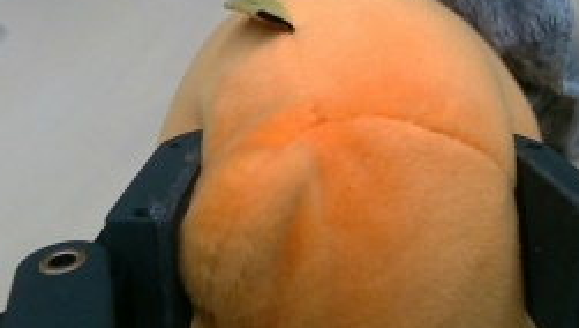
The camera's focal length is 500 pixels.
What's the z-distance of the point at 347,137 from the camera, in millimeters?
73
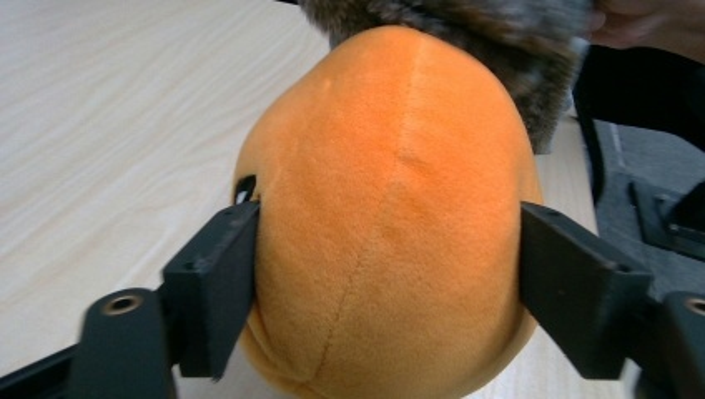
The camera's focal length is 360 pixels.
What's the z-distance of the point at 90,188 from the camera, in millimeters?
204
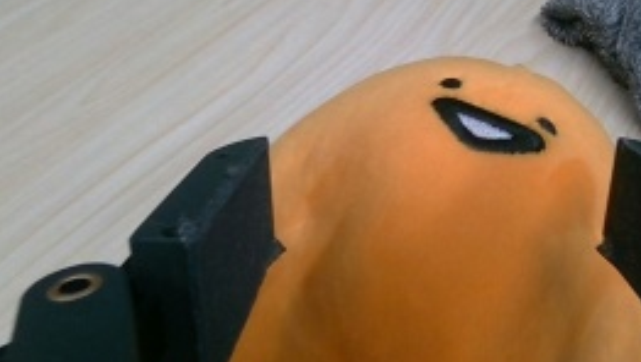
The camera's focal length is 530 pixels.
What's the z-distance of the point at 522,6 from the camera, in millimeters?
295
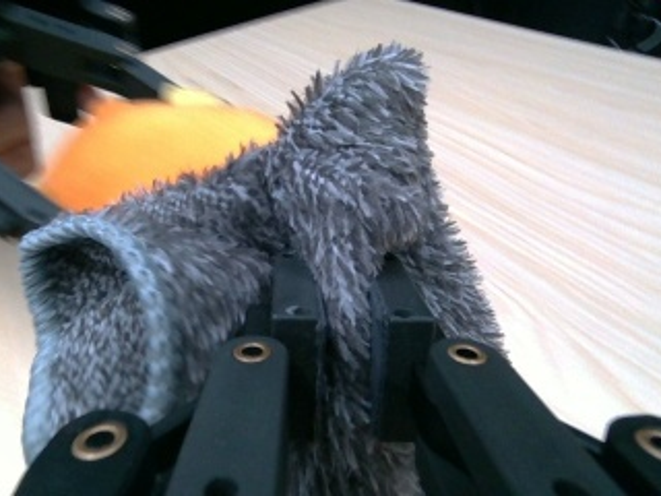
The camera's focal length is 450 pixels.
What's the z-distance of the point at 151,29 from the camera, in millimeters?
602
